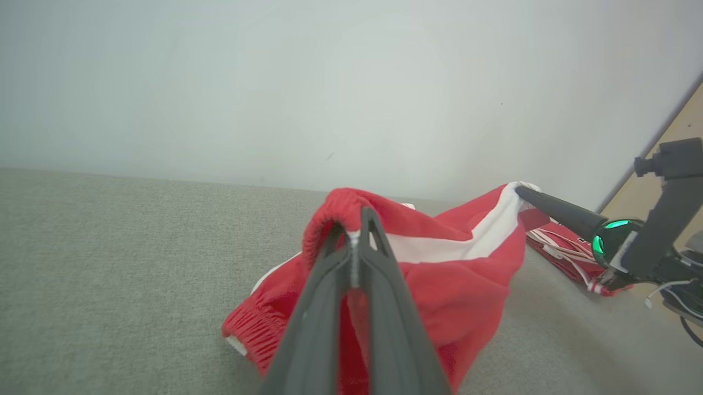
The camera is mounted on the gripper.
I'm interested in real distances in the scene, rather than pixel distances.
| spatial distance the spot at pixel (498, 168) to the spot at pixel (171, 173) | 78.6 cm. |
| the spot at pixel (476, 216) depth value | 25.9 cm. |
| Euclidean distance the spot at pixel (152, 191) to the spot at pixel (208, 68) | 23.0 cm. |
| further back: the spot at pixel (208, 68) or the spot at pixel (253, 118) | The spot at pixel (253, 118). |
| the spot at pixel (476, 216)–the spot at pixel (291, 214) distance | 20.4 cm. |
